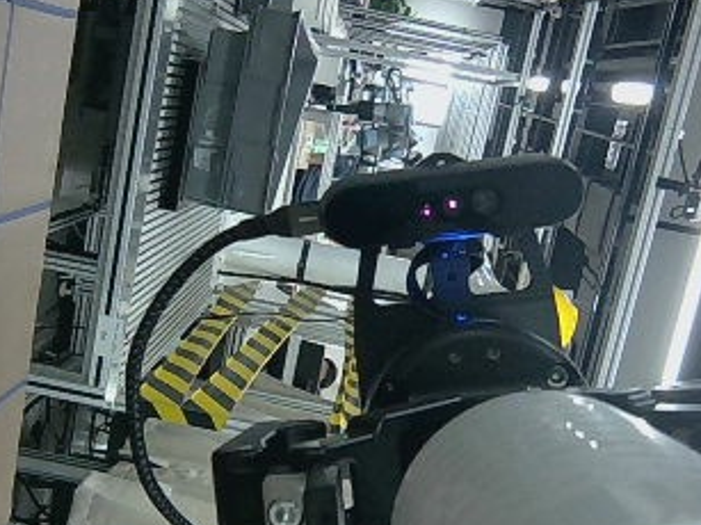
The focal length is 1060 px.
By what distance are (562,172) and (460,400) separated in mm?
90

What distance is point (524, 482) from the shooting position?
15.5 centimetres

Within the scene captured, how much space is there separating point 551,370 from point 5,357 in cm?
109.1

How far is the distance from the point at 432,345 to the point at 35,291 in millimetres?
1131

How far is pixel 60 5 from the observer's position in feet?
4.130

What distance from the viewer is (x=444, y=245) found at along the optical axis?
0.345m

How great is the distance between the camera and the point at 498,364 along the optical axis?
321mm

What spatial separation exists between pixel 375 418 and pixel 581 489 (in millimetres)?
152

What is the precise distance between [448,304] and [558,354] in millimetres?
40

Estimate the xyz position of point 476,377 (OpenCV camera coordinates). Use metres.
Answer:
(0.038, 0.035, 0.321)

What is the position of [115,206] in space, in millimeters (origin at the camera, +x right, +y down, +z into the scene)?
(-420, -100, 1895)

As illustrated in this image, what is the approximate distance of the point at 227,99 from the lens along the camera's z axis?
2.082 meters

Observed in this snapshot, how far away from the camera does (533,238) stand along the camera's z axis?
370 millimetres

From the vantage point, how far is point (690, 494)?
13.7 cm

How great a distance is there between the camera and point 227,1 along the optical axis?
7.365 ft

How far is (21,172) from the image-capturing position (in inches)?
48.38

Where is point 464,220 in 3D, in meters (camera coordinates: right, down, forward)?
(0.037, -0.013, 0.344)
